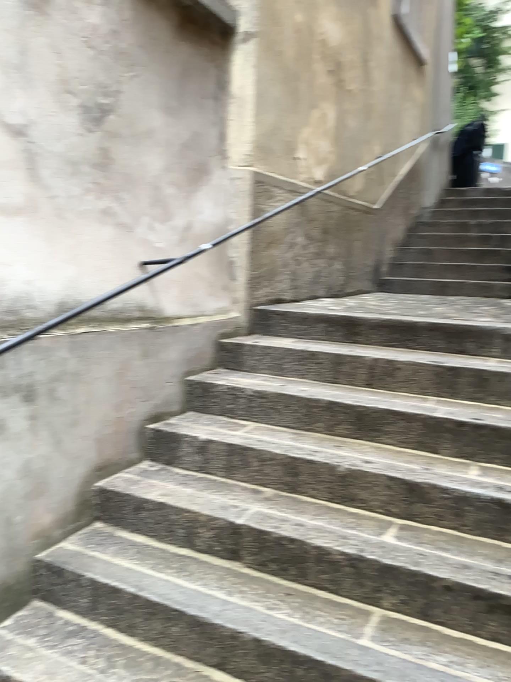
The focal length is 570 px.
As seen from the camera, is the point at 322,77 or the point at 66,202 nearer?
the point at 66,202

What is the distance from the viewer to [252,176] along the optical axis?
10.8 ft

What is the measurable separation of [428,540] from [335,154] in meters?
3.35

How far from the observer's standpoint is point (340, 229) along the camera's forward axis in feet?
15.1

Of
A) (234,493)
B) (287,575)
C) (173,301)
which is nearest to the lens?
(287,575)

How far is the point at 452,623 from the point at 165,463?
127cm

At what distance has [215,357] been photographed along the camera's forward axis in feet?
9.72

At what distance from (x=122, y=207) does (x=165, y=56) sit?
0.86 m

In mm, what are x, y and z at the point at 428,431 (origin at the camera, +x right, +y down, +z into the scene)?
(692, 390, 2248)

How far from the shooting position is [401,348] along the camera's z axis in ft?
8.93

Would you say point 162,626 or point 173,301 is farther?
point 173,301

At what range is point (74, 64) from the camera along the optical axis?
7.43 ft

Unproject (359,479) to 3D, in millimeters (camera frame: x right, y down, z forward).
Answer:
(381, 531, 2057)

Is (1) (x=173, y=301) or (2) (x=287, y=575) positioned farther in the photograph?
(1) (x=173, y=301)

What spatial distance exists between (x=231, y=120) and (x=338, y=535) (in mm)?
2233

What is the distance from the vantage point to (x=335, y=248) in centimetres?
452

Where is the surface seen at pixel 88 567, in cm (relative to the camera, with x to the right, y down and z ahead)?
(-56, 79, 191)

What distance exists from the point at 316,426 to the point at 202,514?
2.12 feet

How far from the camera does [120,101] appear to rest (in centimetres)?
251

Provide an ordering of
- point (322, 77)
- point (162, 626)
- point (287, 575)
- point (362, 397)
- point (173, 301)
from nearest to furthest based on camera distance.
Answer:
1. point (162, 626)
2. point (287, 575)
3. point (362, 397)
4. point (173, 301)
5. point (322, 77)

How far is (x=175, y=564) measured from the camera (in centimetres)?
195

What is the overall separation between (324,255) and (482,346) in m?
1.85

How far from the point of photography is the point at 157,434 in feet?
8.06
